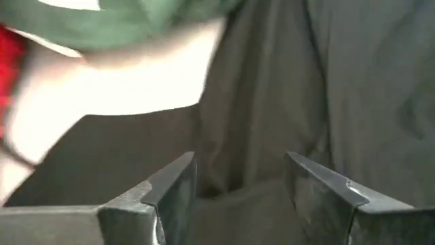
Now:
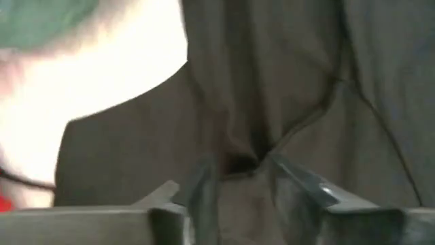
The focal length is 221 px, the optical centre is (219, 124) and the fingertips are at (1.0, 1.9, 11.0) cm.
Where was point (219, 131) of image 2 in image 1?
[201, 160]
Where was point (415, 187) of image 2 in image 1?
out of view
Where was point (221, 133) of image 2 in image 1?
[203, 162]
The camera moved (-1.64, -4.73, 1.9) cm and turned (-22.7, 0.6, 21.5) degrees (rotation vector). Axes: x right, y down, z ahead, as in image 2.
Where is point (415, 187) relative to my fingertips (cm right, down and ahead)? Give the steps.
In image 1: out of view, so can't triangulate
Depth by eye: about 14.9 cm
Right of the camera: about 13.4 cm
Down from the camera: about 4.3 cm
Offset = (right, down, depth) - fingertips = (13.4, 4.3, 14.9) - (1.0, 1.9, 11.0) = (12.4, 2.4, 3.9) cm
Between the fingers? no
